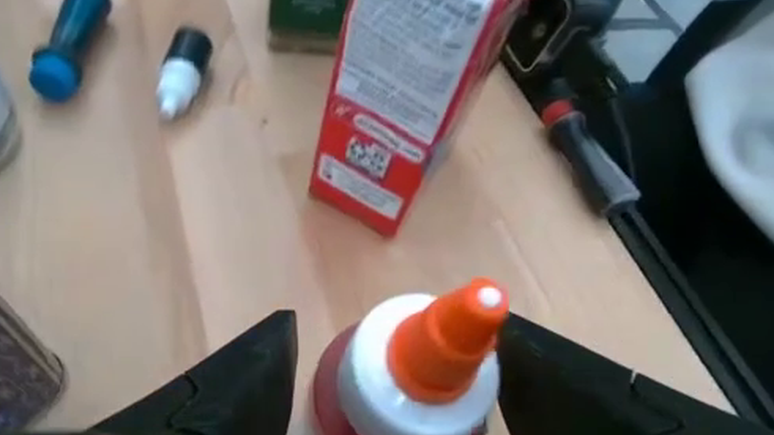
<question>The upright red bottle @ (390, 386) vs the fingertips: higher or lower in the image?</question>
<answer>In the image, the upright red bottle @ (390, 386) appears lower than the fingertips.</answer>
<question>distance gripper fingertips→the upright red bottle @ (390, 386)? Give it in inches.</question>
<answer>I estimate 0.9in.</answer>
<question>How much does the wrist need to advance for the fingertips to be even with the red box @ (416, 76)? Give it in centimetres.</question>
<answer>6.1cm.</answer>
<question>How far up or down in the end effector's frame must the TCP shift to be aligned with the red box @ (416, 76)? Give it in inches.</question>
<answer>Move the gripper 2.0in up.</answer>
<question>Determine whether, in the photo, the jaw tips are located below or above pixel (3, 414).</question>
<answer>In the photo, the jaw tips are above pixel (3, 414).</answer>
